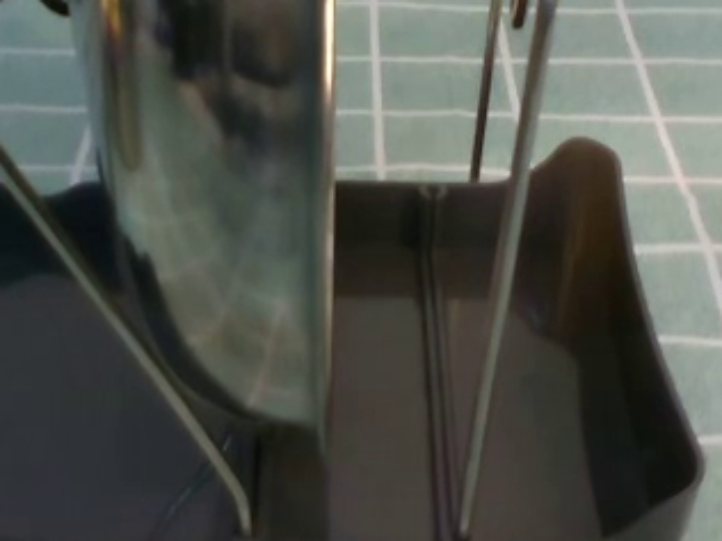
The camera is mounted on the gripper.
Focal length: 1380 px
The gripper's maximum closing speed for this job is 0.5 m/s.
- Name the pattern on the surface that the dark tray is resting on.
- a grid of lines
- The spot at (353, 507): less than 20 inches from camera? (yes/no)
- Yes
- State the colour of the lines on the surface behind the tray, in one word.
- white
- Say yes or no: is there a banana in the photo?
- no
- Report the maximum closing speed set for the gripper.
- 0.5 m/s
